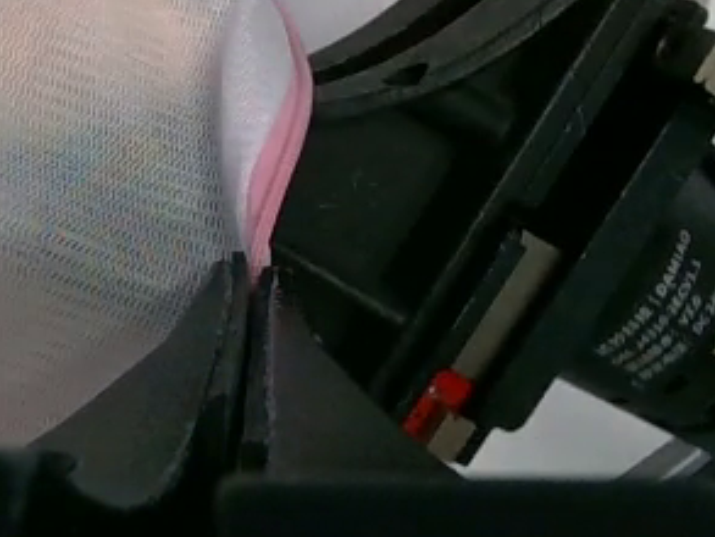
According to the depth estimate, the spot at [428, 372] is 17.6 cm from the camera.
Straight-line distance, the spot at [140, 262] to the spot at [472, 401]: 6.5 cm.
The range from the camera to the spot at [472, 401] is 18.0 cm.
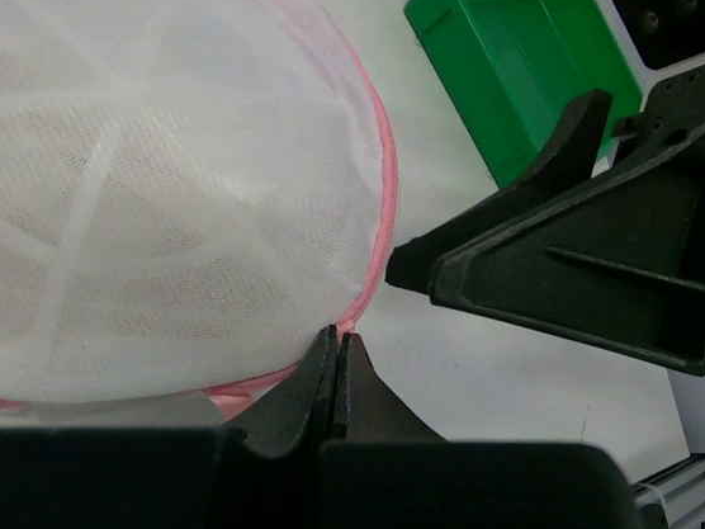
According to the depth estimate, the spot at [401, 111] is 44.3 cm from the camera.
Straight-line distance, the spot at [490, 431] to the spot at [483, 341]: 7.4 cm.
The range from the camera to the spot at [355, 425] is 7.8 cm.
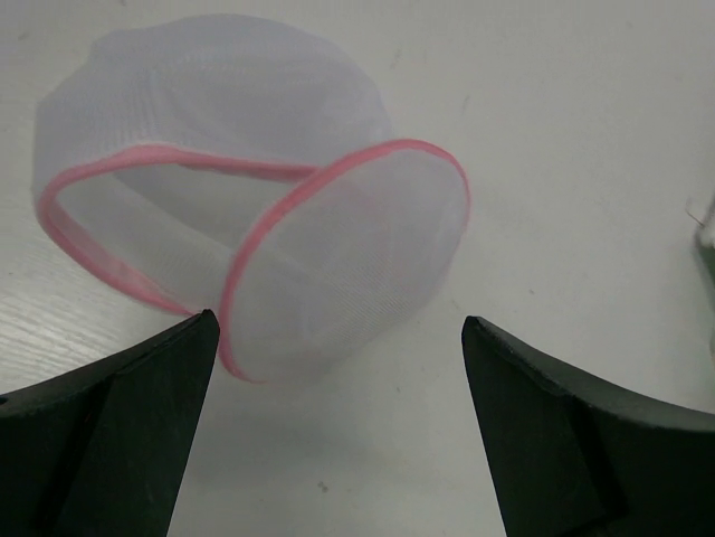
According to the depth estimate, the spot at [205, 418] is 26.6 cm from the camera.
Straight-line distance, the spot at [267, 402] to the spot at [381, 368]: 8.3 cm.
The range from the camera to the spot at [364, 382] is 30.7 cm.
